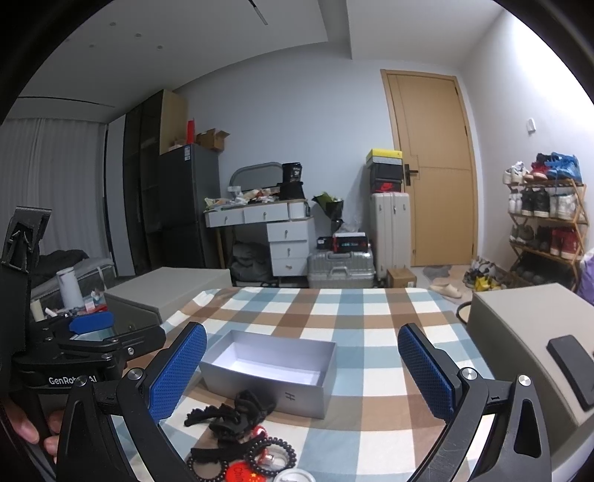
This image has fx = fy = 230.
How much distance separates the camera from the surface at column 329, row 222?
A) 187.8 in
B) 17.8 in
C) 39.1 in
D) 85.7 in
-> D) 85.7 in
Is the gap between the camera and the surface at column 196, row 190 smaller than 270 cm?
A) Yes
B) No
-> A) Yes
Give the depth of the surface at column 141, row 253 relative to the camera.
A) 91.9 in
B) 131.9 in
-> A) 91.9 in
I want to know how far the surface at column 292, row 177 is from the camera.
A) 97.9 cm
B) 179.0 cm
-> B) 179.0 cm
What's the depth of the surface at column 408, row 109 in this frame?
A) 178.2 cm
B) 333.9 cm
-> A) 178.2 cm
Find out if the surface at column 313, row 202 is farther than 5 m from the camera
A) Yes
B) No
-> B) No
